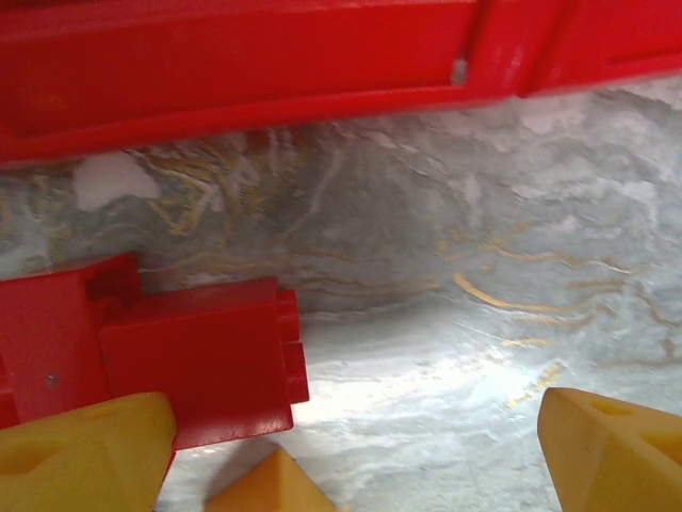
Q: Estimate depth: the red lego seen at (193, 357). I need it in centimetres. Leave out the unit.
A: 9.4
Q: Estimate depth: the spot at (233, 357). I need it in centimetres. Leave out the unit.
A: 9.5
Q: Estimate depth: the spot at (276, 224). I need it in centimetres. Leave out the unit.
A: 12.3
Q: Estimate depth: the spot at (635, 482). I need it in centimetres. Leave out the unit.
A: 6.3
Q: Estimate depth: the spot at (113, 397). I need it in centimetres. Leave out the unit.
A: 9.2
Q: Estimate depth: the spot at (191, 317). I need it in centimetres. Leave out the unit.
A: 9.3
